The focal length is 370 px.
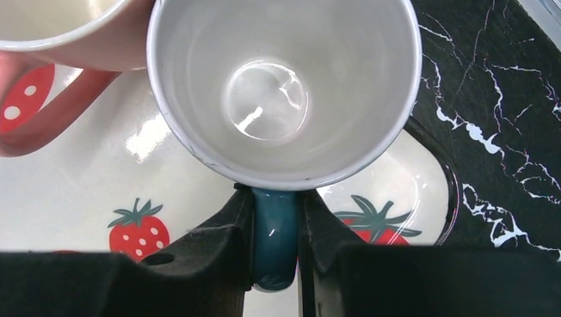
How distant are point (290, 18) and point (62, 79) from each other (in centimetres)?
13.2

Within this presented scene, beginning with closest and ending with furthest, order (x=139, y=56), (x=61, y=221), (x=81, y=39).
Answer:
(x=81, y=39) < (x=139, y=56) < (x=61, y=221)

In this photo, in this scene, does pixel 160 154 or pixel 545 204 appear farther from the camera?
pixel 545 204

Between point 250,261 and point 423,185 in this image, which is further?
point 423,185

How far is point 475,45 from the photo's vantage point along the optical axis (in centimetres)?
23.0

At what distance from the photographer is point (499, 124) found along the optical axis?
23.8cm

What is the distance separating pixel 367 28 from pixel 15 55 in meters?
0.109

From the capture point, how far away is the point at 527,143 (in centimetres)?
24.2

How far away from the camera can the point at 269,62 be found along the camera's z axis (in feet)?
0.548

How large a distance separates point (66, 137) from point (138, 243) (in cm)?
6.9

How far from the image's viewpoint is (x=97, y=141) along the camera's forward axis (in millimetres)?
204

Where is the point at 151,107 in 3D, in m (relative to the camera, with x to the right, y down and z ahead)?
(-0.070, -0.028, 0.206)

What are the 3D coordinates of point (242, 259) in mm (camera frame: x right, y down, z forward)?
(-9, 25, 93)

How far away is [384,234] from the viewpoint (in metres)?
0.230

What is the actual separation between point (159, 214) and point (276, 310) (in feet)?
0.295

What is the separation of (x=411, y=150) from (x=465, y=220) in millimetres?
63

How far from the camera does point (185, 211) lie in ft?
0.704

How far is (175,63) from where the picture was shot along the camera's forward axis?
0.118m

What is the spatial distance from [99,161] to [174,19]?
0.406ft

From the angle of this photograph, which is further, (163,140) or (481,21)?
(481,21)

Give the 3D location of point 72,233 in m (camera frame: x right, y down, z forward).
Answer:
(-0.113, 0.041, 0.208)

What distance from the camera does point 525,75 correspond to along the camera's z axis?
23.7 cm

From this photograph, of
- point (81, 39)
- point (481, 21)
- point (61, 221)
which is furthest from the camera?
point (481, 21)
